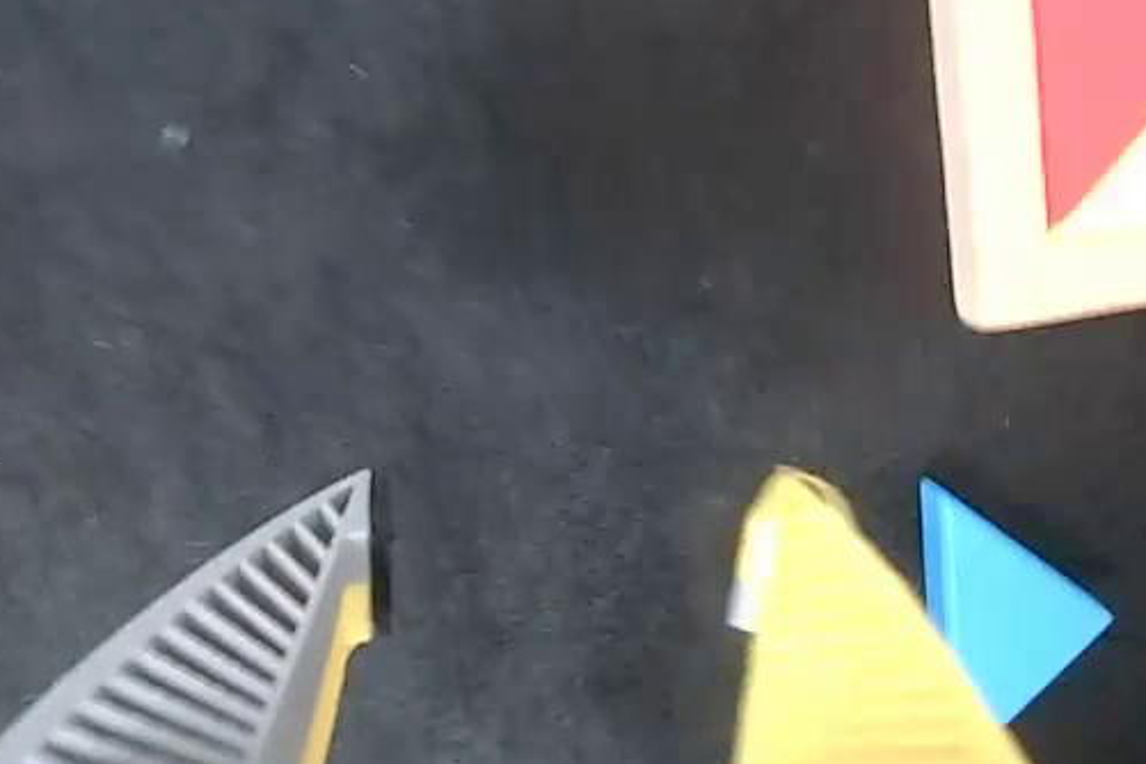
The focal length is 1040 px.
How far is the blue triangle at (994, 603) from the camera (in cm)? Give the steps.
Physical span ~ 3.1 cm
Endpoints: (922, 526), (1062, 674)
Span in the image = sqrt((1062 - 922)**2 + (674 - 526)**2) = 204 px
Depth = focal length * physical span / span in the image = 1040 * 3.1 / 204 = 15.8 cm
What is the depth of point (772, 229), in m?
0.152
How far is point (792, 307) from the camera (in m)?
0.155
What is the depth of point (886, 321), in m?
0.155
